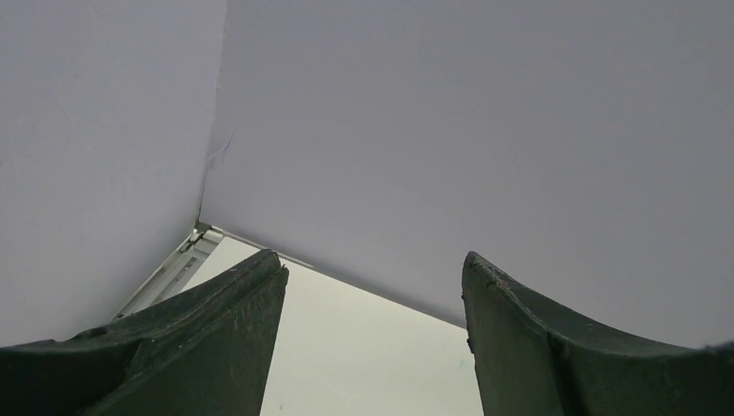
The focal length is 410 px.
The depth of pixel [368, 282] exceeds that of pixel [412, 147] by 153 millimeters.
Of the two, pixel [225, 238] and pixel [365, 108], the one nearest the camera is pixel [365, 108].
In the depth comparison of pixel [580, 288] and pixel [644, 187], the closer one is pixel [644, 187].
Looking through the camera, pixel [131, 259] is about 548 millimeters away.
